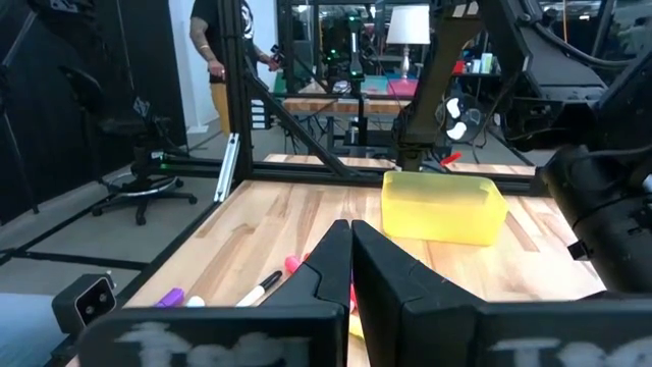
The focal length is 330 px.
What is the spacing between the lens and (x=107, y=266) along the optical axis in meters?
1.800

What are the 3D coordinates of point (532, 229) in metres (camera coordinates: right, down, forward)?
(0.342, 0.077, 0.546)

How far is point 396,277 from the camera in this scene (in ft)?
0.224

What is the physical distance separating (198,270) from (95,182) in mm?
3001

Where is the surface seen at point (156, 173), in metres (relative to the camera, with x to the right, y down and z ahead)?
(-0.407, -0.023, 0.799)

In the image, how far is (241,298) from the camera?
405 mm

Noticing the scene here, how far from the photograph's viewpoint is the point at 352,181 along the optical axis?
713 millimetres

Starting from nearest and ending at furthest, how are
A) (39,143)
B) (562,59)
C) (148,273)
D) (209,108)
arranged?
(562,59) < (148,273) < (39,143) < (209,108)

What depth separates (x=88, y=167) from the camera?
275.1 centimetres

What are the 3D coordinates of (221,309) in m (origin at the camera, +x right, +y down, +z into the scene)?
(-0.011, 0.014, 0.036)

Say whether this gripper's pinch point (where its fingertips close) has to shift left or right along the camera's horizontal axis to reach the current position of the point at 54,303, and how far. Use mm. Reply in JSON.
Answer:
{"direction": "left", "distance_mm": 277}

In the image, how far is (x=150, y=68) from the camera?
3.175 meters

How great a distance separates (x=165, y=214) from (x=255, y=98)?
196.2 centimetres

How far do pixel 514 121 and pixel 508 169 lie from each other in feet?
1.905

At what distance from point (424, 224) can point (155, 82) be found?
3.453 metres

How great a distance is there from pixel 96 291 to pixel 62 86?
9.346ft

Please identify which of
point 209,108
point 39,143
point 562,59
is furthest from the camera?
point 209,108

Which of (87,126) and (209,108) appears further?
(209,108)

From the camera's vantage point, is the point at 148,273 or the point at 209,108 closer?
the point at 148,273

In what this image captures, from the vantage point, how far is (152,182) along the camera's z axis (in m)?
2.604

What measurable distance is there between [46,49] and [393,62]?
2451 millimetres

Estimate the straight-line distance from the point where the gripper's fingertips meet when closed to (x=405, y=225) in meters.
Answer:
0.429

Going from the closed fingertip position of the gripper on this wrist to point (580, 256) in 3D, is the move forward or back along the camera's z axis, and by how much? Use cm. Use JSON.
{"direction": "forward", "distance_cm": 11.6}

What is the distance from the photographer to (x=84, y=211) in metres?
2.387

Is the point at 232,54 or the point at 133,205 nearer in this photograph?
the point at 232,54

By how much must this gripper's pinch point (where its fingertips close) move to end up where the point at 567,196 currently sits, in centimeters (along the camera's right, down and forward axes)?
(15.9, -1.0, 12.1)

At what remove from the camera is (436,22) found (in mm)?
443
